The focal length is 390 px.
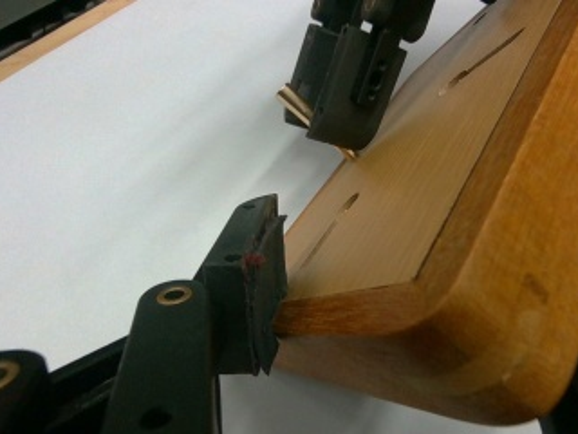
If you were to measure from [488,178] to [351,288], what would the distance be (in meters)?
0.029

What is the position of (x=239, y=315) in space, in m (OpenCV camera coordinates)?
(-0.009, 0.019, 0.077)

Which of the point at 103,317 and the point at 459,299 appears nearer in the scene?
the point at 459,299

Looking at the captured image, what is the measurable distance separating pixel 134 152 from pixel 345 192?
15.3 centimetres

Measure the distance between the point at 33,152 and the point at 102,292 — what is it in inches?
5.17

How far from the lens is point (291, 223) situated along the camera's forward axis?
0.182m

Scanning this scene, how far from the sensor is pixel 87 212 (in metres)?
0.216

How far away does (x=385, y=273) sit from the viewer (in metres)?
0.063

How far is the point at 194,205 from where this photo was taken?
20.3 cm

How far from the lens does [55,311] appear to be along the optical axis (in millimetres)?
181

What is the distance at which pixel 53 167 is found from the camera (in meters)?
0.246

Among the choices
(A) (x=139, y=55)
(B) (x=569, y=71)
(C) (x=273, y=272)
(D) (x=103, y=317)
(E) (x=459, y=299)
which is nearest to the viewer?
(E) (x=459, y=299)

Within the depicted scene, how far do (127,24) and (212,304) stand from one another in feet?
1.158

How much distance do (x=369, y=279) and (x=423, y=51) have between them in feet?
0.736

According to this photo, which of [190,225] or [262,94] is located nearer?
[190,225]

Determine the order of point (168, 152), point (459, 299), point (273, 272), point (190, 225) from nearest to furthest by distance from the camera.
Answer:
point (459, 299)
point (273, 272)
point (190, 225)
point (168, 152)

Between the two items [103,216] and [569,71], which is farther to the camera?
[103,216]

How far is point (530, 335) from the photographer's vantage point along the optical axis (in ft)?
0.151

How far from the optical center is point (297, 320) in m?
0.081

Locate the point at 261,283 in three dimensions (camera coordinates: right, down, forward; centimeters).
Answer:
(-0.6, 1.4, 8.3)

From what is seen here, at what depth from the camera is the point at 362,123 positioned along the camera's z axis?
0.138 meters

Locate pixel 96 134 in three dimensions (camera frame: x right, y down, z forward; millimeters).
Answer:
(-120, -52, 258)
